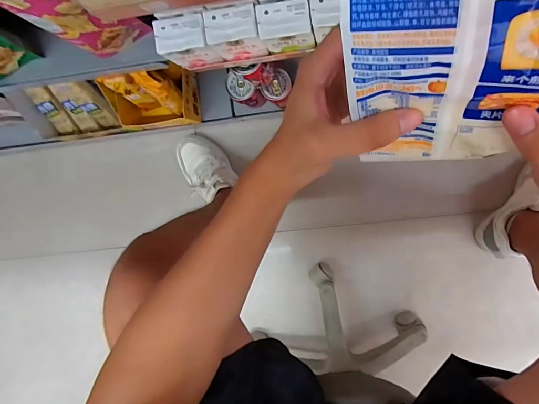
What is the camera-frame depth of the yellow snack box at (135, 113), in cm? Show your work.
Opposite edges: (101, 92), (195, 75)
Physical span parallel to the image plane ≈ 18.0 cm
Span in the image = sqrt((195 - 101)^2 + (92 - 75)^2) = 96 px
Focal length ≈ 350 px
Distance from the camera = focal length * physical span / span in the image = 350 * 18.0 / 96 = 65.6 cm
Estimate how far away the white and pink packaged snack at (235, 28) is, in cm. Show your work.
Opposite edges: (206, 39), (257, 29)
Physical span parallel to the image plane ≈ 7.0 cm
Span in the image = sqrt((257 - 206)^2 + (39 - 29)^2) = 52 px
Distance from the camera = focal length * physical span / span in the image = 350 * 7.0 / 52 = 47.1 cm
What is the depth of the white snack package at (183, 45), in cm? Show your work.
Opposite edges: (152, 22), (222, 61)
Physical span parallel to the image plane ≈ 10.8 cm
Span in the image = sqrt((222 - 152)^2 + (61 - 22)^2) = 80 px
Distance from the camera = focal length * physical span / span in the image = 350 * 10.8 / 80 = 47.3 cm
